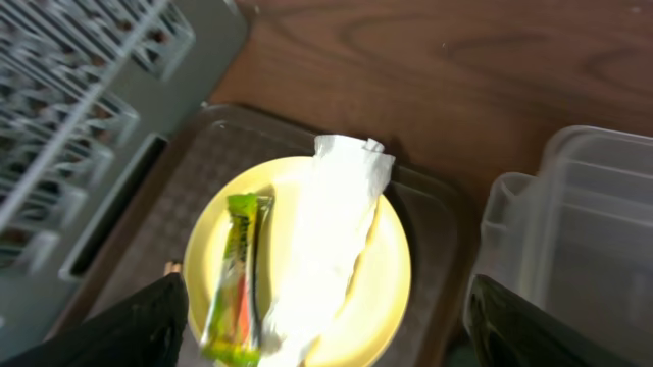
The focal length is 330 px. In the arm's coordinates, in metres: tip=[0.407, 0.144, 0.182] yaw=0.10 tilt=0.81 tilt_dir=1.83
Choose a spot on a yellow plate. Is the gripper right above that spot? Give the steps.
Yellow plate: at (357, 337)
Where the gripper would land: (361, 307)
Gap right in the image ≈ -0.004 m
Gap up in the image ≈ -0.023 m
Image right, in the arm's axes = (cos(yaw), sin(yaw)) = (cos(0.10), sin(0.10)) = (0.995, 0.100)
Image up, in the arm's axes = (-sin(yaw), cos(yaw)) = (-0.100, 0.995)
Move = gap right · image right + gap up · image up = -0.004 · (0.995, 0.100) + (-0.023) · (-0.100, 0.995) = (-0.002, -0.023) m
Target = tip + move = (0.407, 0.144) + (-0.002, -0.023) = (0.405, 0.121) m
Distance to move = √((-0.002)² + (-0.023)²) = 0.023 m
Lined up (within 0.02 m)? 0.023 ≥ 0.02, so no
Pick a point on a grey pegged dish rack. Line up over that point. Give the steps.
Grey pegged dish rack: at (114, 64)
Where the gripper would land: (361, 307)
Gap right in the image ≈ -0.184 m
Gap up in the image ≈ 0.177 m
Image right, in the arm's axes = (cos(yaw), sin(yaw)) = (cos(0.10), sin(0.10)) = (0.995, 0.100)
Image up, in the arm's axes = (-sin(yaw), cos(yaw)) = (-0.100, 0.995)
Move = gap right · image right + gap up · image up = -0.184 · (0.995, 0.100) + 0.177 · (-0.100, 0.995) = (-0.201, 0.158) m
Target = tip + move = (0.407, 0.144) + (-0.201, 0.158) = (0.206, 0.302) m
Distance to move = √((-0.201)² + 0.158²) = 0.256 m
Lined up before the move (within 0.02 m)? 0.256 ≥ 0.02, so no
